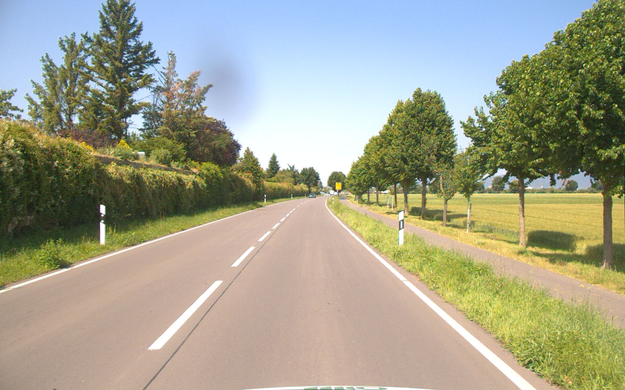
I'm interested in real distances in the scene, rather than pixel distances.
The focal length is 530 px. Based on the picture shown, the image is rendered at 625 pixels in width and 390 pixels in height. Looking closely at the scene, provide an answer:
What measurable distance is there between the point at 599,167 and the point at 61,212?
1607 centimetres

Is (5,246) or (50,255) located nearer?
(50,255)

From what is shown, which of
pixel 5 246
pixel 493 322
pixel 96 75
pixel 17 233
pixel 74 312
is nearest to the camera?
pixel 493 322

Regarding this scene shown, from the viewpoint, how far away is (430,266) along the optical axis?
385 inches

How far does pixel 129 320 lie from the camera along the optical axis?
637cm

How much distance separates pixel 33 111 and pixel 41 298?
38.6 m

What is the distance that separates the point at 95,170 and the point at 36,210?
3.37 m

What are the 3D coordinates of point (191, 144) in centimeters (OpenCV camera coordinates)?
(-980, -353, 4081)

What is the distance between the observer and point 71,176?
52.1 ft

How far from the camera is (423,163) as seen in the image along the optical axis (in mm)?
44974

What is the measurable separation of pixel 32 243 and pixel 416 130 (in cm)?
3689

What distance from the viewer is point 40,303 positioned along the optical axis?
7465 mm

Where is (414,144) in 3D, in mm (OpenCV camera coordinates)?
(8431, -3954, 45610)

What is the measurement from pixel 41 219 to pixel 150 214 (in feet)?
30.0

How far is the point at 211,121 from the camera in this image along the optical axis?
132ft

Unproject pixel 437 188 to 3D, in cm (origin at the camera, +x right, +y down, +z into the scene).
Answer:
(941, -27, 4134)

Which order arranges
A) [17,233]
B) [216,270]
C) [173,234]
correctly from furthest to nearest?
[173,234], [17,233], [216,270]

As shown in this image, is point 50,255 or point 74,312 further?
point 50,255

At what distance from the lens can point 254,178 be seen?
6849 cm

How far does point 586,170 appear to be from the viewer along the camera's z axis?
17.5m

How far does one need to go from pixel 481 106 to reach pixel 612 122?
30.9 ft

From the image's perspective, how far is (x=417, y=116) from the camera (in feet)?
153

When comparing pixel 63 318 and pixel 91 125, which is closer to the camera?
pixel 63 318
